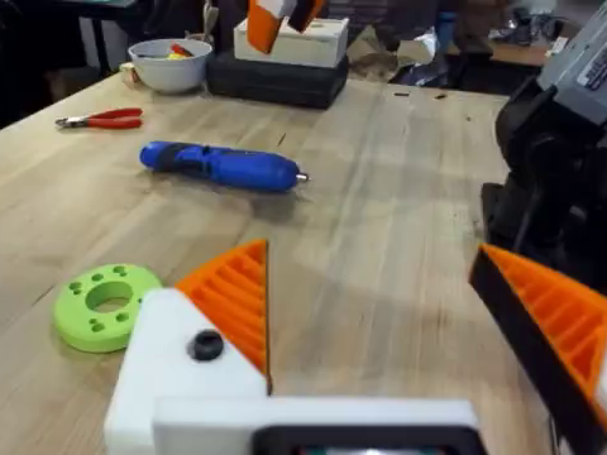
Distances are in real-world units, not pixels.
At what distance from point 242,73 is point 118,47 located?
2.19 m

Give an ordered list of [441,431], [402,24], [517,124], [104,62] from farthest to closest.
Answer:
[104,62]
[402,24]
[517,124]
[441,431]

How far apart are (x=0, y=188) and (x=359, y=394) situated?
486 mm

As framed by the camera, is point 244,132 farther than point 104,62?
No

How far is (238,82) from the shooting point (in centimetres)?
81.5

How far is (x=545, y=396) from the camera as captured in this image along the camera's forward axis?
0.531 ft

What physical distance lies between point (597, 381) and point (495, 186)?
18.87 inches

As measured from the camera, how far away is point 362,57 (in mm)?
1497

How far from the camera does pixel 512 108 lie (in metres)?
0.43

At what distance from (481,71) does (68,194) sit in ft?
5.25

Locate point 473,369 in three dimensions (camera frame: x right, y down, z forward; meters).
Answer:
(0.129, 0.108, 0.363)

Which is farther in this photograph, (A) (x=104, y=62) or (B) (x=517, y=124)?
(A) (x=104, y=62)

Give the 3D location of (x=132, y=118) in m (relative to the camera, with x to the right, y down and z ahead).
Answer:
(-0.279, -0.179, 0.731)

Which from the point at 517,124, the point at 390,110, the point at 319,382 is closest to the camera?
the point at 319,382

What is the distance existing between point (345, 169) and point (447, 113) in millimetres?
291

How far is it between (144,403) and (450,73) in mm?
1778

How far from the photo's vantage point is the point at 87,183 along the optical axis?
0.56m

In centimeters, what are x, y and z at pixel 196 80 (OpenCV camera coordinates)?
(-19.7, -27.1, 83.6)

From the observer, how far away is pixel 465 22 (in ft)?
6.03

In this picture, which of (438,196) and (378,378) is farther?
(438,196)

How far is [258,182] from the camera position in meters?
0.54

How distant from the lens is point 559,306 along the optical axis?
6.96 inches

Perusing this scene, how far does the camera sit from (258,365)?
13.3cm
